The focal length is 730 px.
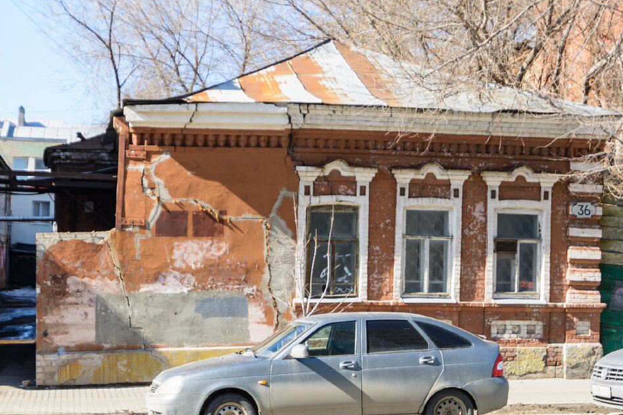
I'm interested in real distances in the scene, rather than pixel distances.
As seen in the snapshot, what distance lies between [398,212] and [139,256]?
4699 millimetres

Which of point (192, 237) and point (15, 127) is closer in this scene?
point (192, 237)

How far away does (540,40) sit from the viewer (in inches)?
746

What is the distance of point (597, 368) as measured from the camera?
10.3 m

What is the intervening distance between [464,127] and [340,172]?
238 cm

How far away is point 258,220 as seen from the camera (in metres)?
12.9

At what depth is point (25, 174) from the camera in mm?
14084

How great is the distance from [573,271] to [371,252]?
394 cm

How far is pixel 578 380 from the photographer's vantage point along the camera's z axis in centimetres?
1361

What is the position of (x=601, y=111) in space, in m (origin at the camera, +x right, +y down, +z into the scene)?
(5.54, -1.85, 14.21)

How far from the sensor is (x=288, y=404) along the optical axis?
827 cm

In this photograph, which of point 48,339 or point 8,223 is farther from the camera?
point 8,223

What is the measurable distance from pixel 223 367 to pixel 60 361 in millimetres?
5071

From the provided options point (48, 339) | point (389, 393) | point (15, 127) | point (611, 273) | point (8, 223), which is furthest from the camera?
point (15, 127)

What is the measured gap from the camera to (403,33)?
16699 millimetres

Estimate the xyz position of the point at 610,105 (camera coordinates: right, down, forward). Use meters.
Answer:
(6.30, -2.16, 15.65)

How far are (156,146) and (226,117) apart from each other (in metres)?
1.36

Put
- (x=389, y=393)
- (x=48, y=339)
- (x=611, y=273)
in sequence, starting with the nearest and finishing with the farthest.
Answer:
(x=389, y=393) → (x=48, y=339) → (x=611, y=273)

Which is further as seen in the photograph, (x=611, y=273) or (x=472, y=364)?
(x=611, y=273)

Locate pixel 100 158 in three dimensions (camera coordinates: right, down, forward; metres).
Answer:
(-5.19, -1.20, 17.85)

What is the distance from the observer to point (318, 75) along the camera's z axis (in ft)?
47.1

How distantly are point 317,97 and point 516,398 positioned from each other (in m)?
6.12

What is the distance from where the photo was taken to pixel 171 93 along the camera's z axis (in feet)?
86.6
